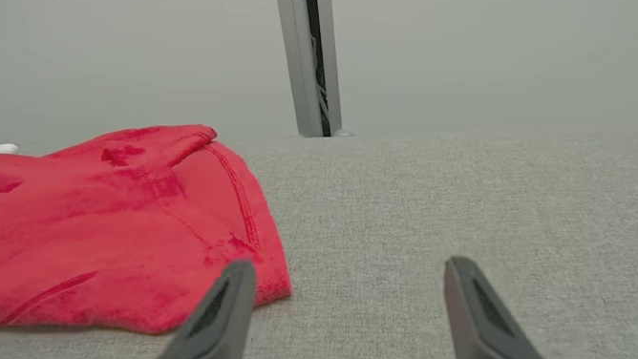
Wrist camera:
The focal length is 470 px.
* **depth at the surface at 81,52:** 673 mm
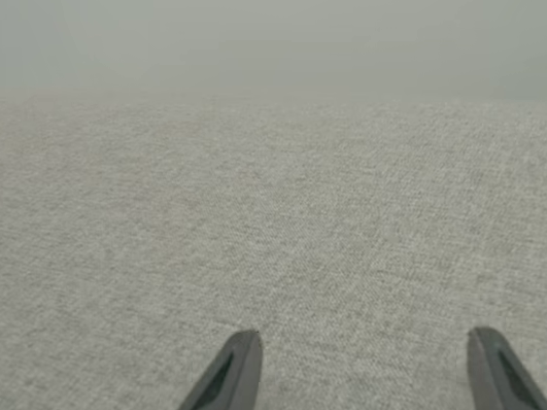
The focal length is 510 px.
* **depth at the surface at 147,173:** 235 mm
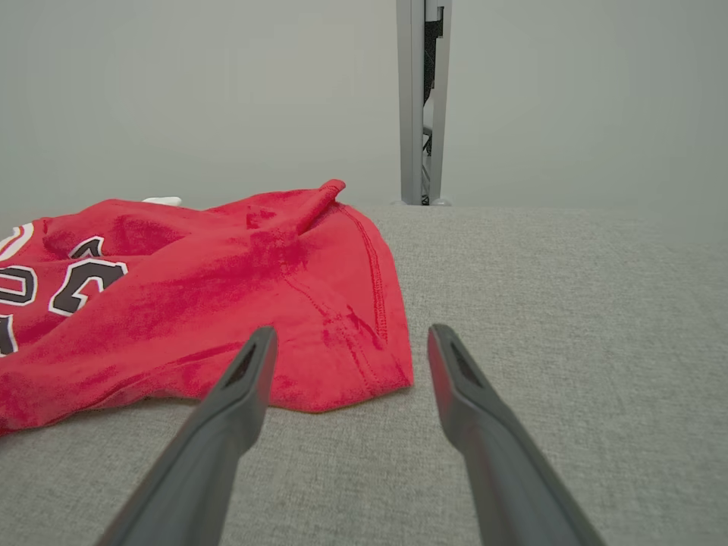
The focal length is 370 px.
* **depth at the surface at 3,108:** 674 mm
